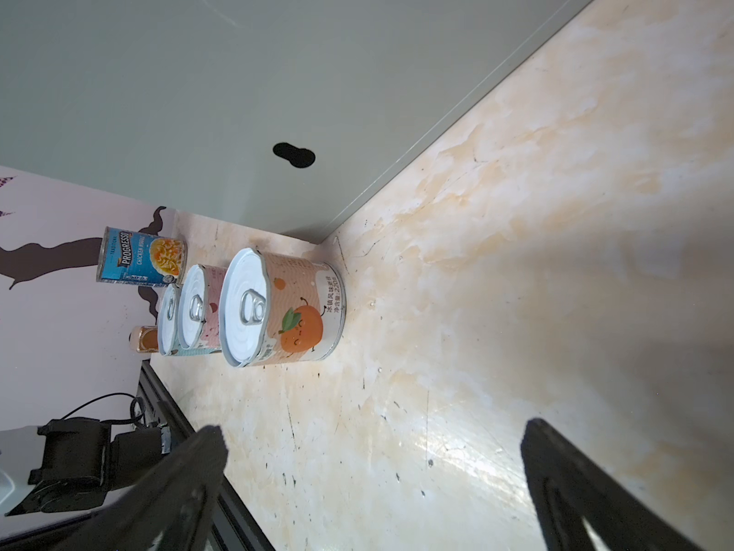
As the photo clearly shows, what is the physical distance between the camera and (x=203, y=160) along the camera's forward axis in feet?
0.52

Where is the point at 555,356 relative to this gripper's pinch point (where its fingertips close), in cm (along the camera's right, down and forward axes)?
(7.8, -1.5, 3.2)

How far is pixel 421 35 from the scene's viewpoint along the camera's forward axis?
0.13 meters

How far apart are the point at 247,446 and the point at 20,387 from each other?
22.92 inches

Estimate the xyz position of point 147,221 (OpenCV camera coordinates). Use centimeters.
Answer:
(-49.2, -11.5, 69.8)

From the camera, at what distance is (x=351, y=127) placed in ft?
0.53

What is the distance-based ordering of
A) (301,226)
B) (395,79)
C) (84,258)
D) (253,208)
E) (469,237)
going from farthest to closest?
(84,258) > (301,226) > (253,208) > (469,237) > (395,79)

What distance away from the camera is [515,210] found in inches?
5.72

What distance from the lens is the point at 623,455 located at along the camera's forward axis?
0.11m

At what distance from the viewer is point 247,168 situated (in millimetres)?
171

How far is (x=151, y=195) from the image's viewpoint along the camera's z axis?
17.4cm

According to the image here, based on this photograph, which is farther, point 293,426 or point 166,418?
point 166,418

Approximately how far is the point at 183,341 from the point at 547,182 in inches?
12.60

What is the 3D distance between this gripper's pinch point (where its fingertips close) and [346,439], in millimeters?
129

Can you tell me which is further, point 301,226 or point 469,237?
point 301,226

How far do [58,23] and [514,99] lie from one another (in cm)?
18.3

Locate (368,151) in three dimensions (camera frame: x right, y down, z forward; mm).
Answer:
(1, -68, 178)

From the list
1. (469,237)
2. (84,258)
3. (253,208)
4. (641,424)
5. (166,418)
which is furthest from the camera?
(84,258)

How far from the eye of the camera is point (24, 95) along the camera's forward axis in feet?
0.38

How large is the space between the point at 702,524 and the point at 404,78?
18.6 centimetres

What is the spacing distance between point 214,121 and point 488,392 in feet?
0.57

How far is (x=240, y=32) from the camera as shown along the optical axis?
112mm

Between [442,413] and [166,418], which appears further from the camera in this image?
[166,418]

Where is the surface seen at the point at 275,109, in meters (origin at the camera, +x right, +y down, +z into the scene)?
(-0.043, -0.073, 0.142)

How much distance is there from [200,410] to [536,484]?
0.43 m

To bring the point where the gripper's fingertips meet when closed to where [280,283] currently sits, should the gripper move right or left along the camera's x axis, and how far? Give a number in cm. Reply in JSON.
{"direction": "left", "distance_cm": 5.5}

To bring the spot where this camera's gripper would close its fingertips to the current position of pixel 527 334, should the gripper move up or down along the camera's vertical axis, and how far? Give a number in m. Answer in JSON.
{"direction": "up", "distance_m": 0.022}
